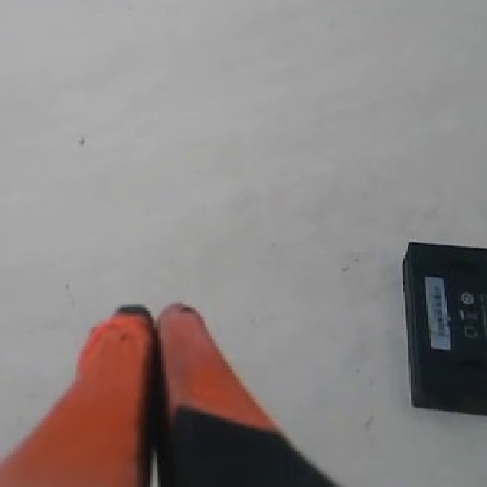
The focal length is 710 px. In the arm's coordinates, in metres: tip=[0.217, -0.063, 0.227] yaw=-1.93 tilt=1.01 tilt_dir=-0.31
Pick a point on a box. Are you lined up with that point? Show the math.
Box: at (470, 326)
Spot straight below the gripper: below the picture
Offset right in the picture ≈ 0.141 m
Offset up in the picture ≈ 0.105 m
Picture right, in the arm's axes = (cos(yaw), sin(yaw)) = (cos(-1.93), sin(-1.93)) = (-0.352, -0.936)
Picture up, in the arm's axes = (-sin(yaw), cos(yaw)) = (0.936, -0.352)
Move = offset right × picture right + offset up × picture up = 0.141 × (-0.352, -0.936) + 0.105 × (0.936, -0.352) = (0.049, -0.169) m
Target = tip + move = (0.217, -0.063) + (0.049, -0.169) = (0.266, -0.232) m
Length of the move = √(0.049² + (-0.169)²) = 0.176 m
Lined up (within 0.02 m)? 0.176 ≥ 0.02, so no
